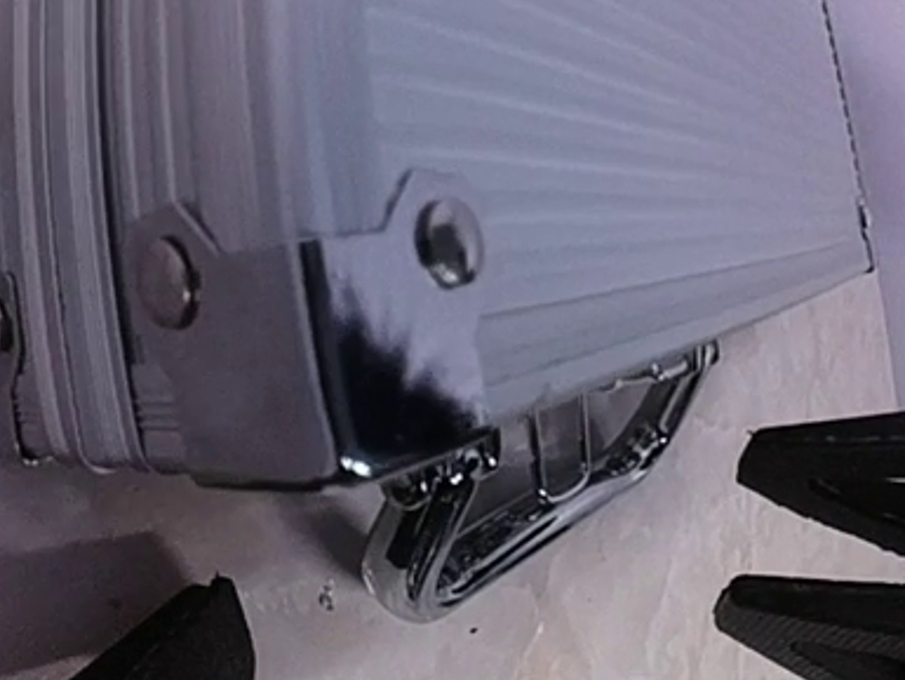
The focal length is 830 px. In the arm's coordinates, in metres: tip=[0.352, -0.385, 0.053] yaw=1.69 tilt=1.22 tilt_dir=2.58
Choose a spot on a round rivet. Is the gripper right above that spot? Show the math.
Round rivet: at (450, 243)
Spot straight below the gripper: (331, 609)
Gap right in the picture ~ -0.049 m (measured parallel to the ground, though from here the point appears right of the landing spot)
Gap up in the picture ~ 0.033 m
Picture right, in the arm's axes = (cos(yaw), sin(yaw)) = (cos(1.69), sin(1.69)) = (-0.119, 0.993)
Picture up, in the arm's axes = (-sin(yaw), cos(yaw)) = (-0.993, -0.119)
Move = gap right * picture right + gap up * picture up = -0.049 * (-0.119, 0.993) + 0.033 * (-0.993, -0.119) = (-0.027, -0.053) m
New position = tip + move = (0.352, -0.385) + (-0.027, -0.053) = (0.325, -0.438) m
Distance to move = sqrt((-0.027)**2 + (-0.053)**2) = 0.059 m
Lined up (within 0.02 m)? 0.059 >= 0.02, so no
